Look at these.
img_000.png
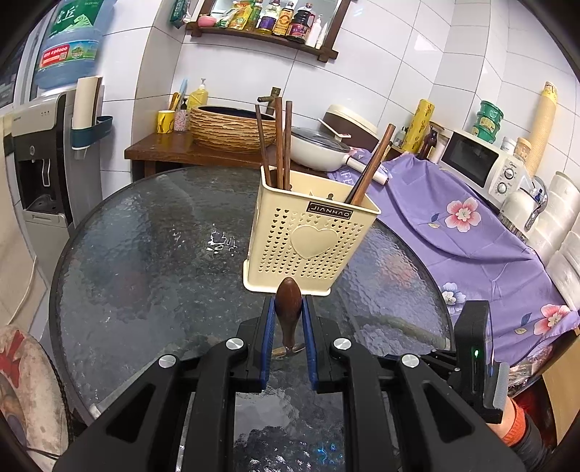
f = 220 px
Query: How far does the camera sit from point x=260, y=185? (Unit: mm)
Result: about 237 mm
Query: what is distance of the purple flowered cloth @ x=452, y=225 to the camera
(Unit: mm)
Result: about 706 mm
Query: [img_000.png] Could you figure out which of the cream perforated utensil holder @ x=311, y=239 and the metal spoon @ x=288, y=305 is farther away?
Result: the cream perforated utensil holder
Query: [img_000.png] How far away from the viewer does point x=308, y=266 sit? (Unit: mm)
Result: about 291 mm
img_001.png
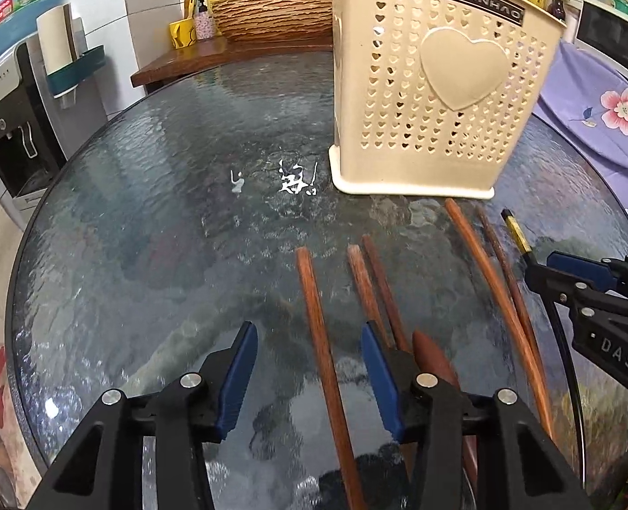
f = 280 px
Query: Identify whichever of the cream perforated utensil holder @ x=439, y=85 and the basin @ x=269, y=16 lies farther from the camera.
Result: the basin
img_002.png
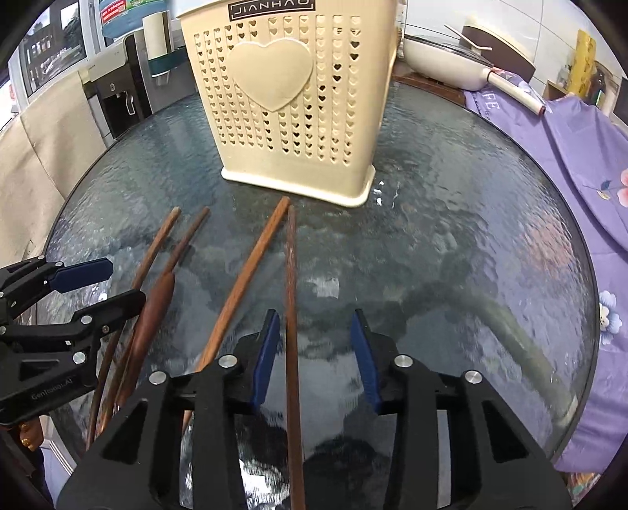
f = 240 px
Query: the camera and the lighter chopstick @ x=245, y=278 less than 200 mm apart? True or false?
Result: true
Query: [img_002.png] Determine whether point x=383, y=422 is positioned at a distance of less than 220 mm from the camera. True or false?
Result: true
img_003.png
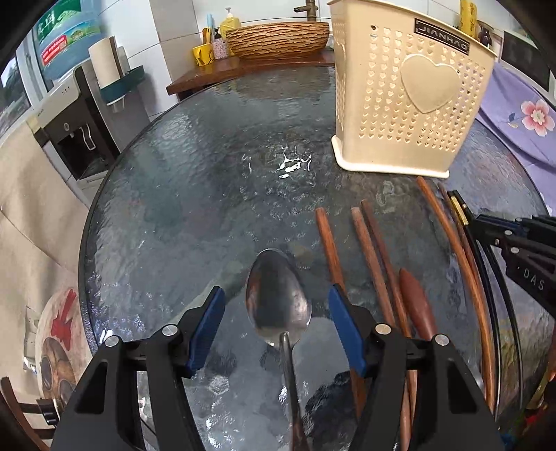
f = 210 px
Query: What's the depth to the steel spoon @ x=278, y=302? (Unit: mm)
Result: about 114 mm
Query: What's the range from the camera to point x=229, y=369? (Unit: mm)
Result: about 107 mm
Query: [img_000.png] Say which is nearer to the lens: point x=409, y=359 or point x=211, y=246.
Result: point x=409, y=359
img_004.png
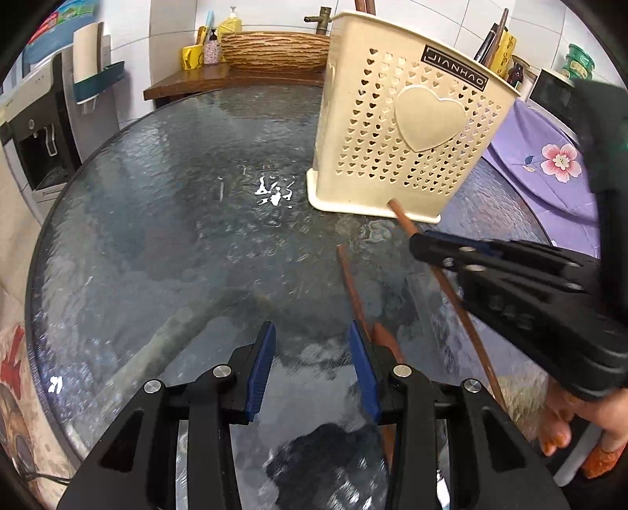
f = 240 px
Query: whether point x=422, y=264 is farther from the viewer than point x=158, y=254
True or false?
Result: true
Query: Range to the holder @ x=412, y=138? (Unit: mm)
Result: about 141 mm
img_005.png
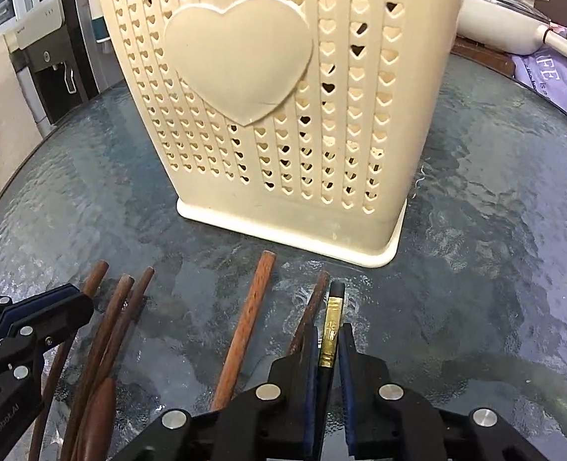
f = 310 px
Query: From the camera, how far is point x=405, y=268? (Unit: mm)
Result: about 148 mm
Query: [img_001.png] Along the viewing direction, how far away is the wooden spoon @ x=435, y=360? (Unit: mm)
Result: about 108 mm
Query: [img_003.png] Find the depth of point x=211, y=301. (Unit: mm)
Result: about 97 mm
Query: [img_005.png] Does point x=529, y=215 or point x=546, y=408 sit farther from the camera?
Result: point x=529, y=215
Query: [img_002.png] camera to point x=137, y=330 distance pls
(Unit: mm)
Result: about 109 mm
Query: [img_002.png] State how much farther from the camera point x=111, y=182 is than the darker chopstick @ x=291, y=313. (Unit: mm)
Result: about 90 mm
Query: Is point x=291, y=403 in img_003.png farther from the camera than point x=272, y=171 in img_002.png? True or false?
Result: false
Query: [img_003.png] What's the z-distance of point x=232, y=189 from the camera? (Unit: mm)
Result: about 188 mm
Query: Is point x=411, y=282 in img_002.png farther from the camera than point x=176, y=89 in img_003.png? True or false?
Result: false
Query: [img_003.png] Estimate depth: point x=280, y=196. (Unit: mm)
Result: about 178 mm
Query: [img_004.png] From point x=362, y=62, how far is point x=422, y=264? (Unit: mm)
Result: about 156 mm
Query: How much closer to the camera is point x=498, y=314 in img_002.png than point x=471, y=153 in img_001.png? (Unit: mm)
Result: 31 mm
